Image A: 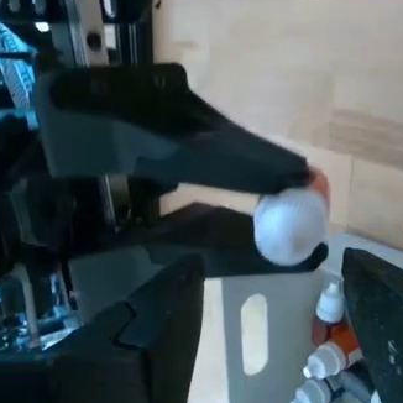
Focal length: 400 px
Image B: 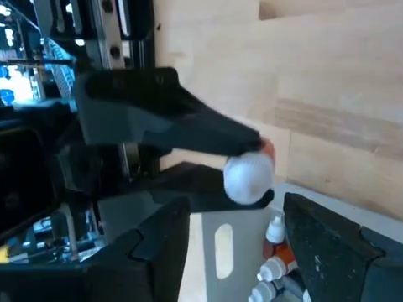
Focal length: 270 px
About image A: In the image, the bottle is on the right.
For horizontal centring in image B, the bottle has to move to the left.
